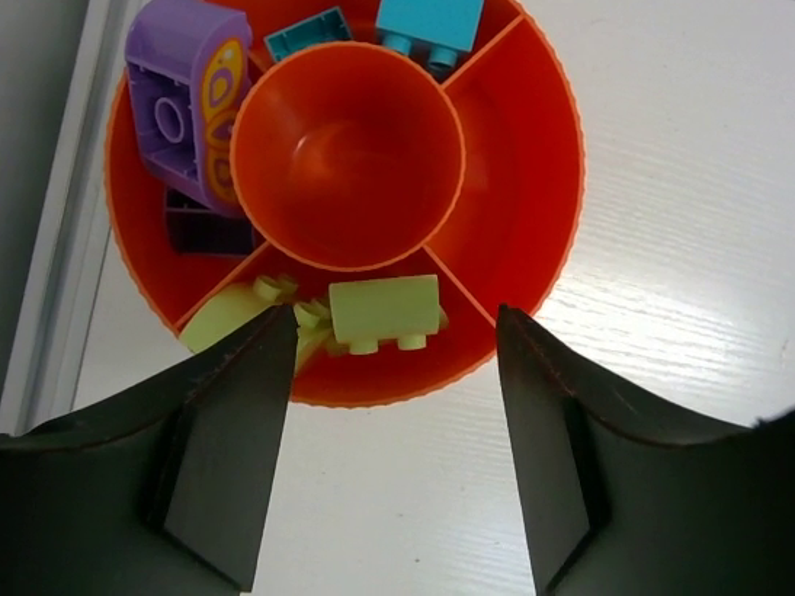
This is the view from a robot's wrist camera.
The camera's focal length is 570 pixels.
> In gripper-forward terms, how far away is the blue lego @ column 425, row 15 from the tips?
about 90 millimetres
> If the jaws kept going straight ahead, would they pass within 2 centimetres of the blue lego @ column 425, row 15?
nope
